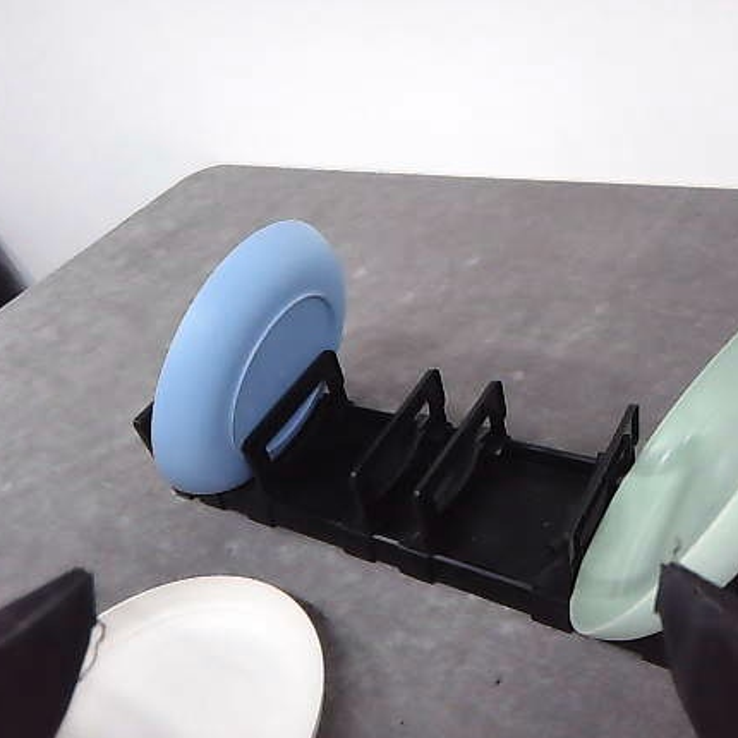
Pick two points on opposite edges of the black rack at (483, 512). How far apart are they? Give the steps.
Actual size ≈ 22.4 cm
Opposite edges: (277, 404), (599, 518)
Size in pixels = sqrt((599 - 277)^2 + (518 - 404)^2) = 342 px
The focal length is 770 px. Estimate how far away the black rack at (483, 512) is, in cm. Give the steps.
Distance from the camera = focal length * actual size / size in pixels = 770 * 22.4 / 342 = 50.4 cm
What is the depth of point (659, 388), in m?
0.55
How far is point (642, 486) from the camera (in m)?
0.46
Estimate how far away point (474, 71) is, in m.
0.79
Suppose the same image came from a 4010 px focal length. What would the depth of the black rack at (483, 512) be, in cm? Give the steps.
Distance from the camera = focal length * actual size / size in pixels = 4010 * 22.4 / 342 = 262.6 cm
